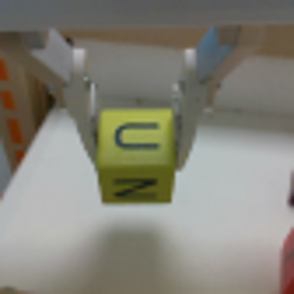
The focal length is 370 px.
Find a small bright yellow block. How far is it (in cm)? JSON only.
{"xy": [134, 159], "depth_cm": 19.5}
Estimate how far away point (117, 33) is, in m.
0.266
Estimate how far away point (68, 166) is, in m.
0.271
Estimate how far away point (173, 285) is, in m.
0.207
